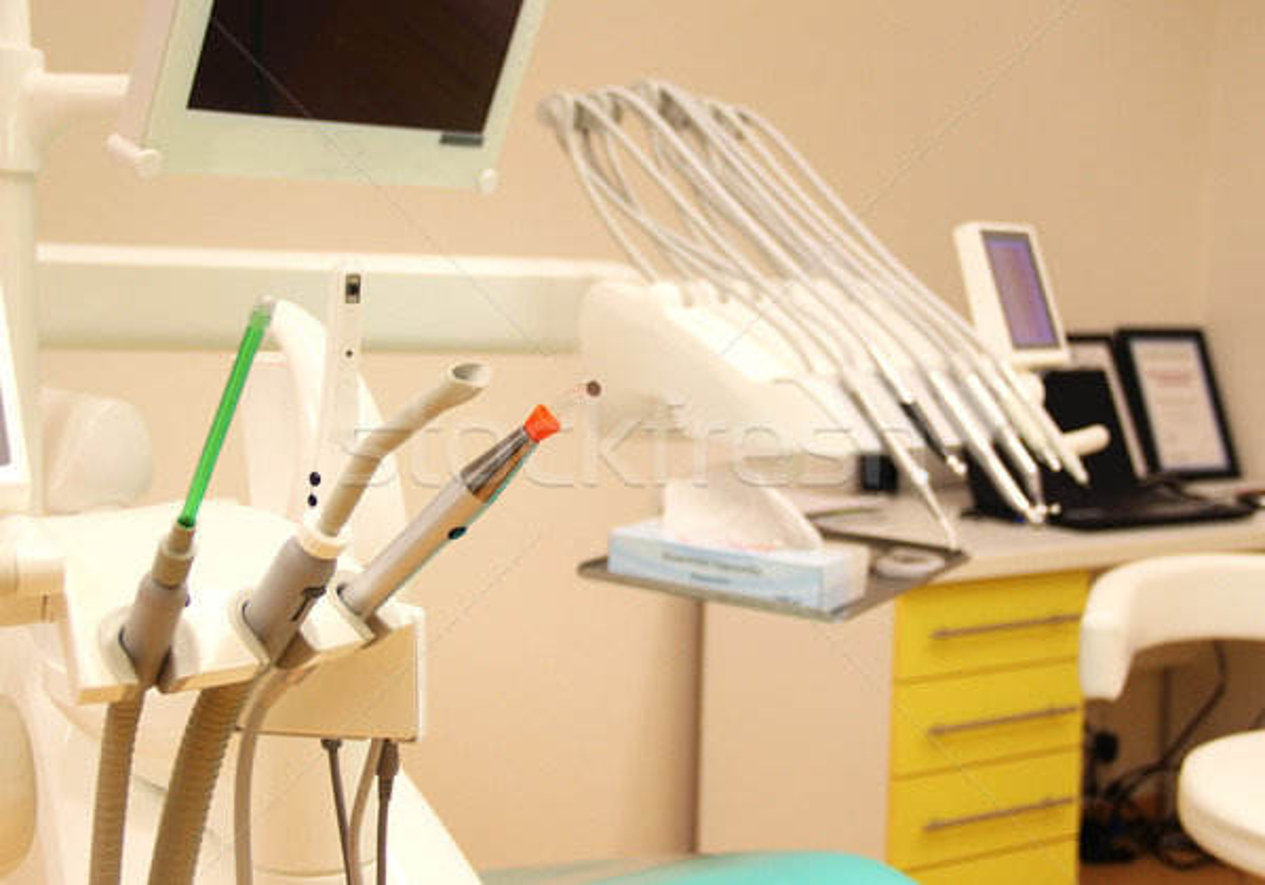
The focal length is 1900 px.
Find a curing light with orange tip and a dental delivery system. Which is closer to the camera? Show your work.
Curing light with orange tip: pixel (456, 506), depth ≈ 110.2 cm
Dental delivery system: pixel (785, 298), depth ≈ 166.4 cm
Depths: 110.2 < 166.4
Closer: curing light with orange tip
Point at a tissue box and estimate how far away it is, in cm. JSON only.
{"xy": [743, 567], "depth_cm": 189.8}
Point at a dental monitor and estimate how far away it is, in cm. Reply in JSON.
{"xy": [1010, 293], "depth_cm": 191.8}
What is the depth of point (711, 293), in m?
1.678
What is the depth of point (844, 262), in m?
1.782
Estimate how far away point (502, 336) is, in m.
1.765
